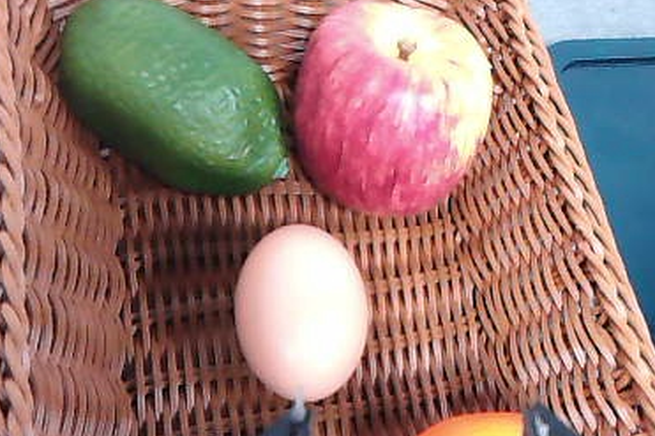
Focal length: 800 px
For an arm entering from the left edge of the camera's view, which of the green fruit at pixel [152, 80] or the red apple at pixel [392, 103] is first in line?
=> the green fruit
On the horizontal interval spanning the centers of the red apple and the green fruit at pixel [152, 80], which end, left or right, is the green fruit at pixel [152, 80] at?
=> left
Would a gripper nudging the basket at pixel [117, 389] straight to the image's closest side edge push it right or left?
=> left
